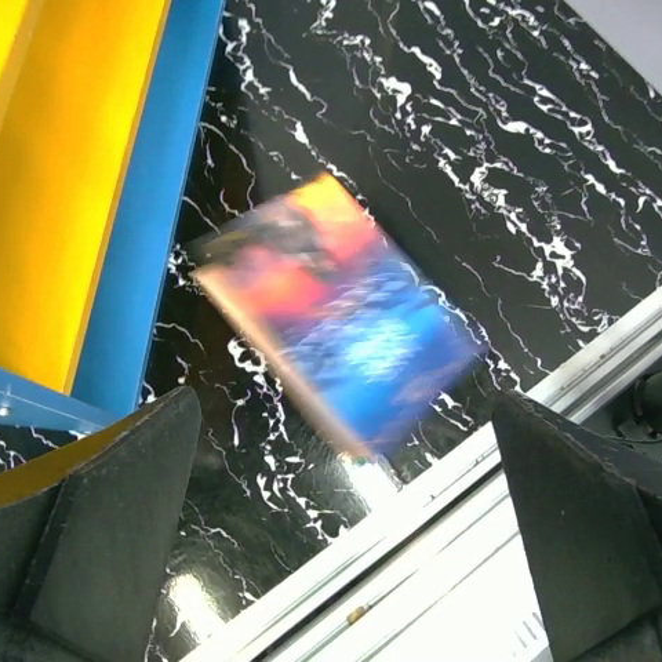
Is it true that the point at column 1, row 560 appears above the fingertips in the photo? nope
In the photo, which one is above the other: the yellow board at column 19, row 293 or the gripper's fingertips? the yellow board at column 19, row 293
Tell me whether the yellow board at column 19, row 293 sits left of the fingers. yep
